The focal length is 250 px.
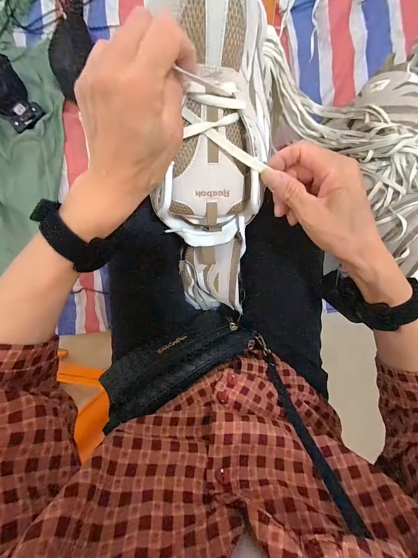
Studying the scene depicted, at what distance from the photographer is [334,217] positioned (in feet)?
0.682

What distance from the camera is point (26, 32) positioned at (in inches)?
31.43

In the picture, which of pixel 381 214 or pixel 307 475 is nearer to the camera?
pixel 307 475

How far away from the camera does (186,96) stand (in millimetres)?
216

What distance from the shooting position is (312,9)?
0.741 m

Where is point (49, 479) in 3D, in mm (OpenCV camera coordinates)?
(-125, 157, 194)

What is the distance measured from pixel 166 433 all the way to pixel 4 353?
16.8cm

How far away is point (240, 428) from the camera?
242mm

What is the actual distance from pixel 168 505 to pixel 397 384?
262mm

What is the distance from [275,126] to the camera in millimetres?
610

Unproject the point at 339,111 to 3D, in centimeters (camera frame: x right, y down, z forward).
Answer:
(27.8, -35.7, 52.7)

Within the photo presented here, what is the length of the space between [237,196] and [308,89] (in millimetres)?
771

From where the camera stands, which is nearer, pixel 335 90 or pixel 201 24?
pixel 201 24

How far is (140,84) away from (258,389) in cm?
31.1

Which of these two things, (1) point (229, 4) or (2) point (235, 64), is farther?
(2) point (235, 64)

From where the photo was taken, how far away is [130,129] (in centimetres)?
16.7

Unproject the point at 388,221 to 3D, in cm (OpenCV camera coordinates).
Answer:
(33.5, -10.8, 46.0)

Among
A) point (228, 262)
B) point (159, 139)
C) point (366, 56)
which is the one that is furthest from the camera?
point (366, 56)

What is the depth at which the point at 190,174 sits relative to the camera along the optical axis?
23.9 cm

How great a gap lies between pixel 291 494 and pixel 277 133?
0.694m

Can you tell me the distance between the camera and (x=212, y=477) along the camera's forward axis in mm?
225

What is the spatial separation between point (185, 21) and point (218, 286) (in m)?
0.262

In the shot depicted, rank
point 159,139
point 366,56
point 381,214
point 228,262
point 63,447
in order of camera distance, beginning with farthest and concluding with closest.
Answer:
point 366,56
point 381,214
point 228,262
point 63,447
point 159,139
